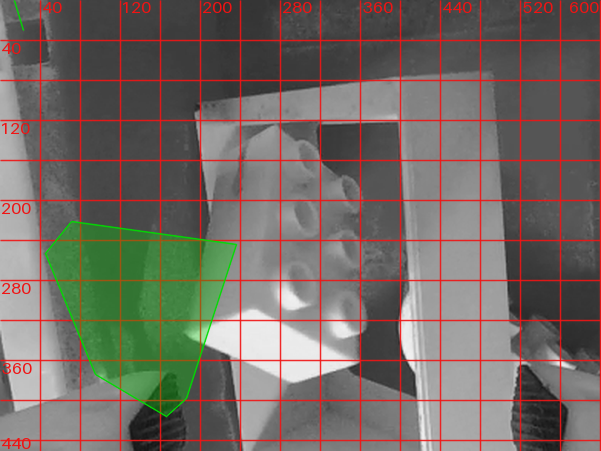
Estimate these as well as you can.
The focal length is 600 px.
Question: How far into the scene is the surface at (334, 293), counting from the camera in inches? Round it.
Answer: 5

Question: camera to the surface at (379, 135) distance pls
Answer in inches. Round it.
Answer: 6

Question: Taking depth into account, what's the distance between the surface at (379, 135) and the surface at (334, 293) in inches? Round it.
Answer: 2

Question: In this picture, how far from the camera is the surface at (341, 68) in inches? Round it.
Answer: 6

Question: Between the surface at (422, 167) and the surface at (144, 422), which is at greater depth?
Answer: surface at (422, 167)

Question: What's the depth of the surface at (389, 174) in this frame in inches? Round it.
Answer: 6

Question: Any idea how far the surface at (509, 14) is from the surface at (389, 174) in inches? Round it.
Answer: 2

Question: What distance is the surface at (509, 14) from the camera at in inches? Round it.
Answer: 6

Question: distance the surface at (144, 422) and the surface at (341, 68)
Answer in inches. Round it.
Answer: 4

